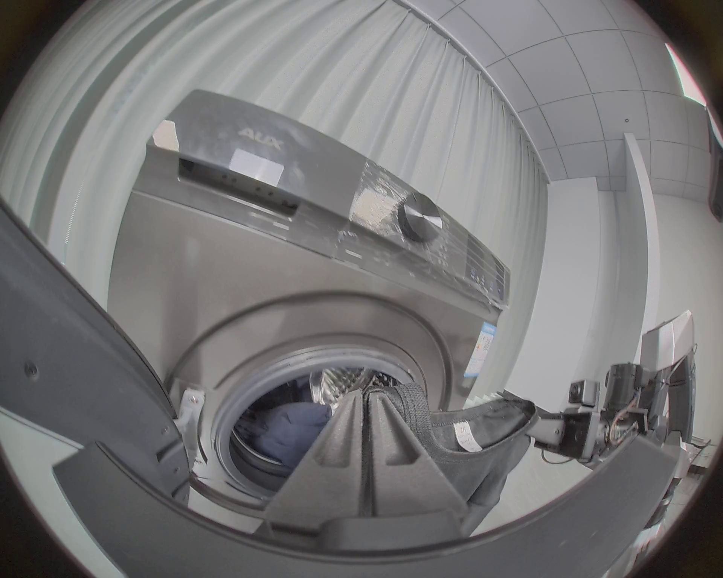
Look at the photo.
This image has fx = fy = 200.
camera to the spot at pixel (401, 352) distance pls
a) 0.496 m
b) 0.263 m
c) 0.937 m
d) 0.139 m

b)

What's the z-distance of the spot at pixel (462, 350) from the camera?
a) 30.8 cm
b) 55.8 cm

a)

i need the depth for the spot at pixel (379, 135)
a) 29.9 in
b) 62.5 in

a)

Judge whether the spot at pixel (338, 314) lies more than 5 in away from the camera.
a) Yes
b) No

a)

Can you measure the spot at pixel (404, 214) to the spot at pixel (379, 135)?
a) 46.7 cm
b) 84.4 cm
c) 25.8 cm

b)

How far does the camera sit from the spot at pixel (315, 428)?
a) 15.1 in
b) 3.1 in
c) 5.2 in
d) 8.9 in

a)

